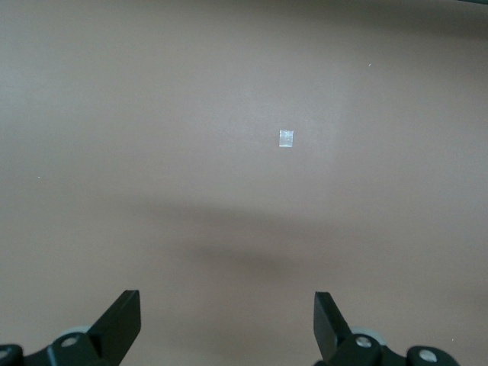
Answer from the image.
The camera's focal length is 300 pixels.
In the direction the gripper is pointing, how far off is the small pale scrap? -> Around 38.2 centimeters
In the wrist camera's image, what's the vertical gap between the small pale scrap and the gripper's pointing direction? -> 12.4 centimeters up
What's the lateral misalignment of the small pale scrap relative to the jaws? -> 8.0 centimeters right
